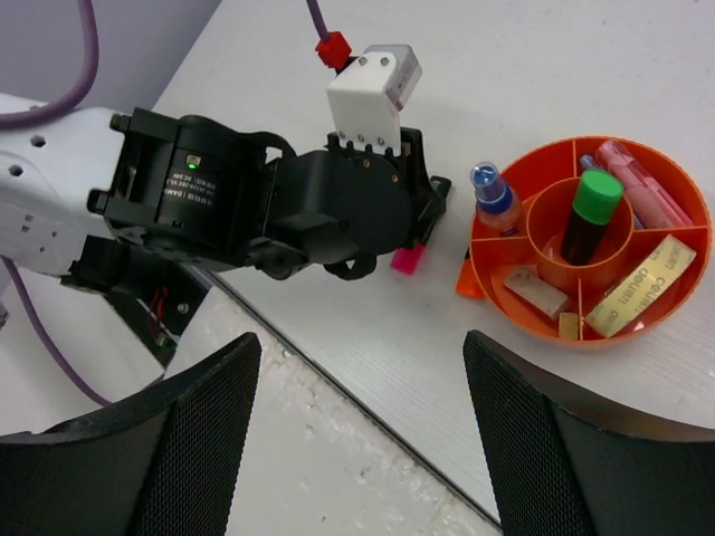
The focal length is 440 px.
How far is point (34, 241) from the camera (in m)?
0.402
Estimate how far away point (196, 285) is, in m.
0.552
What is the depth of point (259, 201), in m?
0.257
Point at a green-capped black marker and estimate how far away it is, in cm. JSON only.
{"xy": [599, 192], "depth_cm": 26.2}
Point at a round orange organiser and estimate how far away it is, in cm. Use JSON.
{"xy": [544, 175], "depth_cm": 33.8}
